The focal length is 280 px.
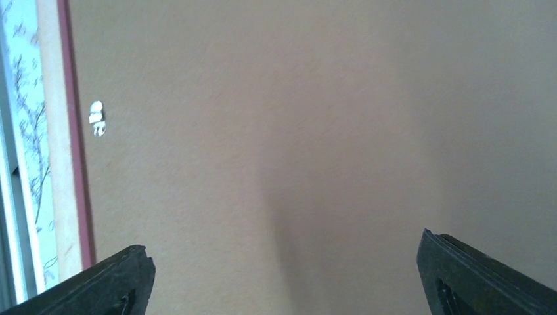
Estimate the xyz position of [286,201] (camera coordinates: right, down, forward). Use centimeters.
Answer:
(0.5, 2.8, 19.0)

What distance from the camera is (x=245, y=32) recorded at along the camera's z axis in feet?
0.688

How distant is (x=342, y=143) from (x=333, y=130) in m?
0.011

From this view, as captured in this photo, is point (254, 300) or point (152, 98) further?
point (152, 98)

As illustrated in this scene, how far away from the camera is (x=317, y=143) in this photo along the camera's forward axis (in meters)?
0.196

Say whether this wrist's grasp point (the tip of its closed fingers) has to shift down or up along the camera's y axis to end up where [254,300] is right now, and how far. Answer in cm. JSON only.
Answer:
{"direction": "down", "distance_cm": 5.7}

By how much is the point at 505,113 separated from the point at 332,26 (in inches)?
5.38

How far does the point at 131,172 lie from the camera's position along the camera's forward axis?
195 millimetres

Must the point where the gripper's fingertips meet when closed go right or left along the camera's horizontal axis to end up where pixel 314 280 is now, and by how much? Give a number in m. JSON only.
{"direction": "right", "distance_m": 0.021}

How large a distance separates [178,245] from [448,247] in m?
0.161

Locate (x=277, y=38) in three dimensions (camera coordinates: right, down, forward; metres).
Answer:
(-0.002, -0.090, 0.208)

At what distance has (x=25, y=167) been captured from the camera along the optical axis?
19.7 centimetres

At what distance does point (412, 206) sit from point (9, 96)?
30.0 cm

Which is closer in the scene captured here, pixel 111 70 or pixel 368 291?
pixel 368 291

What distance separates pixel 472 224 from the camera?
185mm

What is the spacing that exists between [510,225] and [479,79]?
0.102 metres

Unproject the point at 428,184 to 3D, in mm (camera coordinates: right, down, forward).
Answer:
(101, 17, 190)

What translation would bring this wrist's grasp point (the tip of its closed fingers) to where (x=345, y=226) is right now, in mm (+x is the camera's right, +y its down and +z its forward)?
(42, 10, 92)

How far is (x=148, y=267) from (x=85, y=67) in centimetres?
18.2

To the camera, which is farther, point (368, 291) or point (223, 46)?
point (223, 46)

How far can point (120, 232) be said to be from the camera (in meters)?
0.189

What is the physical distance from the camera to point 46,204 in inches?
7.57

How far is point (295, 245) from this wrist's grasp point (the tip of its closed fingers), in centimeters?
9.4

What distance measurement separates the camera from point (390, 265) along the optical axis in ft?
0.599

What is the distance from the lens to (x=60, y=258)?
183mm
